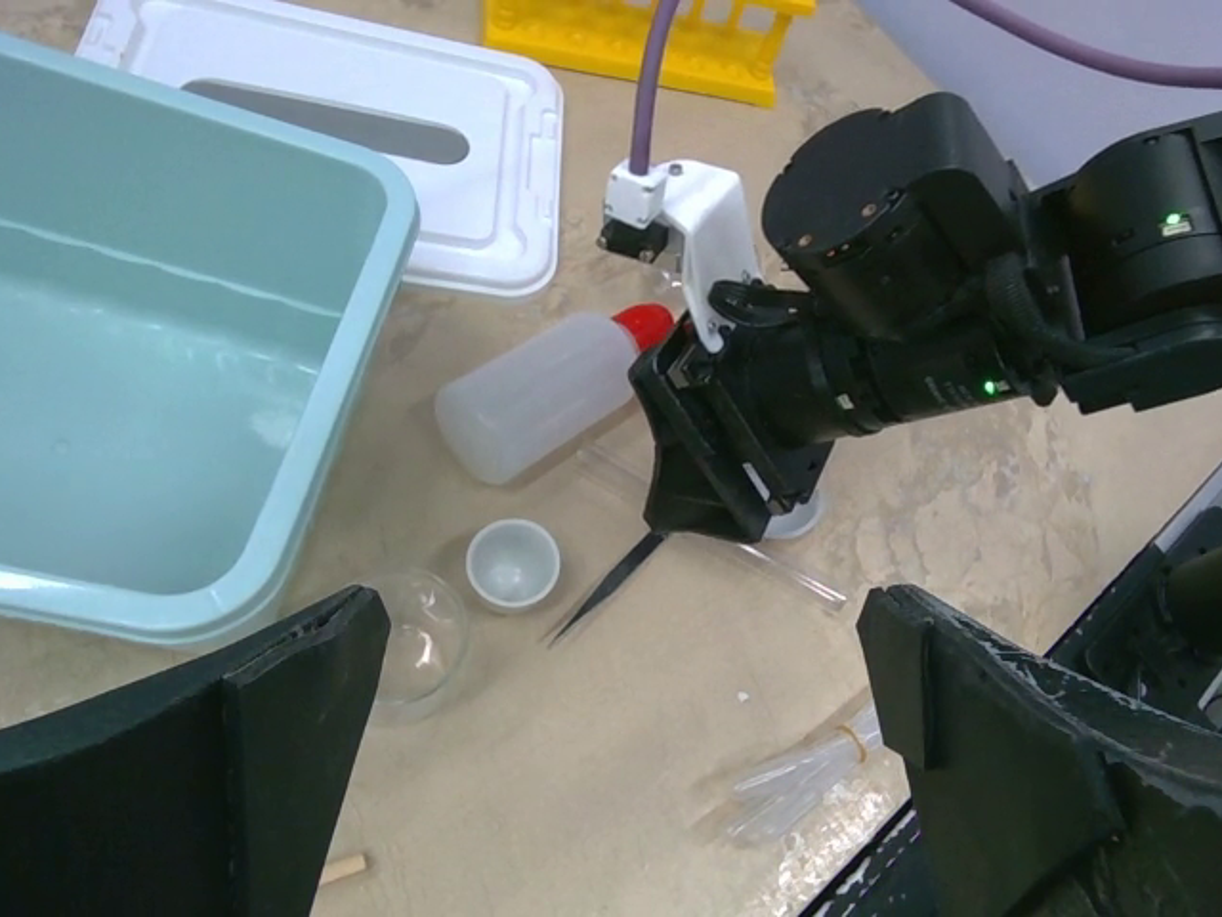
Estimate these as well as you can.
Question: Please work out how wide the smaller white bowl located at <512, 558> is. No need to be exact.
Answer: That'd be about 45 mm.

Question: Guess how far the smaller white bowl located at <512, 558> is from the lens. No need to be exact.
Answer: Close to 407 mm.

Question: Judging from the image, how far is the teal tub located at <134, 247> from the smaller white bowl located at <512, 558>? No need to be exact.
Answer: Around 237 mm, point to point.

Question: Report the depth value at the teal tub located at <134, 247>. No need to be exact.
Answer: Roughly 394 mm.

